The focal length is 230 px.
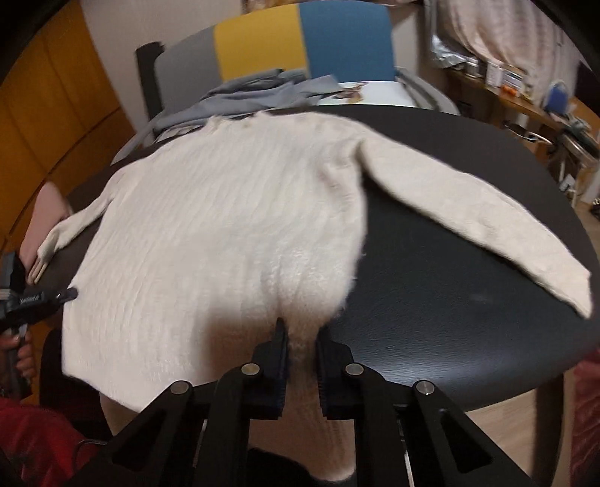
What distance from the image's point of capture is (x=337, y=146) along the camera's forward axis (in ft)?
0.899

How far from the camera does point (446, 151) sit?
29.9 cm

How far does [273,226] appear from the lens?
0.215 metres

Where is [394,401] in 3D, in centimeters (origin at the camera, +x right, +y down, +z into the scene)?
(3.2, 5.2, 5.9)

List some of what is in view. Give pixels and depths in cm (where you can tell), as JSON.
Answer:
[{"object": "round black table", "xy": [451, 300], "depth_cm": 16.4}, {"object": "cream knitted sweater", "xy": [224, 224], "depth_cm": 23.3}, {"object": "grey garment", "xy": [255, 92], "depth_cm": 75.9}, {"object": "chair", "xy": [300, 40]}, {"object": "cluttered desk", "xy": [529, 108]}]

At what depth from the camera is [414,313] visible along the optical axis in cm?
16.2

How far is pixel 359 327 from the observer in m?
0.162

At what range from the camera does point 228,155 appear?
332 mm

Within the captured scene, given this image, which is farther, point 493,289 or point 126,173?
point 126,173

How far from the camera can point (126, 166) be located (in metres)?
0.412

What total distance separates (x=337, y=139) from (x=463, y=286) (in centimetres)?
23.8

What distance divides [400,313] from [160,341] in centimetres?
20.4

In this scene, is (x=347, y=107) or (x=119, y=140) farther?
(x=119, y=140)

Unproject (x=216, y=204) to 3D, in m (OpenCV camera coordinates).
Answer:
(-0.099, -0.048, 0.259)

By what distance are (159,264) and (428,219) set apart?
0.954 feet

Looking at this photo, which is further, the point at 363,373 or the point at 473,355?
the point at 473,355

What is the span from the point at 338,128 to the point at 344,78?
723mm

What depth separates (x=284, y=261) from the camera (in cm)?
18.2
